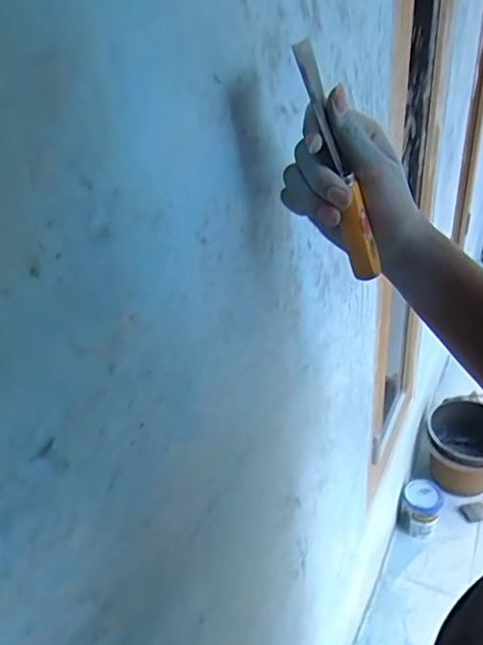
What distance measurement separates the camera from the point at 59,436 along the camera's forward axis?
0.905ft

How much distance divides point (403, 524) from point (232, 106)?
5.564 ft

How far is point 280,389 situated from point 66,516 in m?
0.299

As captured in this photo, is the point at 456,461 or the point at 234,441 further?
the point at 456,461

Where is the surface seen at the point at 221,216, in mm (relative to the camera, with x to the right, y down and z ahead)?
(-14, -75, 384)

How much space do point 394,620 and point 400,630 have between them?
0.031 meters

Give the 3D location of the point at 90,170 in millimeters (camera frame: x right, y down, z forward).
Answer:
(-73, -74, 264)

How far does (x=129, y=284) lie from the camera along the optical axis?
0.301 m

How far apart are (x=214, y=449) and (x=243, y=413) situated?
0.052 m

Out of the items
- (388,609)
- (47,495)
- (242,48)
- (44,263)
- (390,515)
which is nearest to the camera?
(44,263)

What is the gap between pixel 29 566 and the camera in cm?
27.3

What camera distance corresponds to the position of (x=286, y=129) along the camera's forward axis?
44.8 cm

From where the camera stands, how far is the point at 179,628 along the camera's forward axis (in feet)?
1.470

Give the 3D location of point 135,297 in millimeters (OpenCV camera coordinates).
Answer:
(-61, -14, 308)

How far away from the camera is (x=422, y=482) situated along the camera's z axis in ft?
5.595

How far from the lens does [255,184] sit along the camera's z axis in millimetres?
424

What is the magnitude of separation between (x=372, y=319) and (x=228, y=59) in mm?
584

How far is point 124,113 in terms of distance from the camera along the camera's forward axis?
27.7cm

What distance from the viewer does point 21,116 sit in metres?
0.219

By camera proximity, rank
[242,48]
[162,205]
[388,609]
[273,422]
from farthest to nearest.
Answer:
1. [388,609]
2. [273,422]
3. [242,48]
4. [162,205]

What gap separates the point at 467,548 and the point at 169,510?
1619 millimetres

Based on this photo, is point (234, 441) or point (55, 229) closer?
point (55, 229)

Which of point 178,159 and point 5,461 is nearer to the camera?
point 5,461
